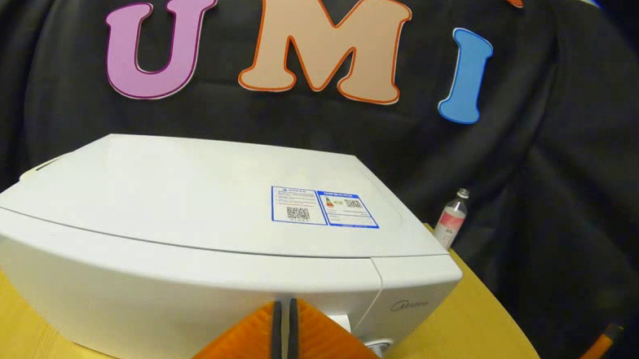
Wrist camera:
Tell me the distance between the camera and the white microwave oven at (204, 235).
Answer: 5.5 in
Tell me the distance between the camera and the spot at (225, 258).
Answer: 5.0 in
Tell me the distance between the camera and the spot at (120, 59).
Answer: 16.9 in
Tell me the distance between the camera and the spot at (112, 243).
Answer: 4.3 in
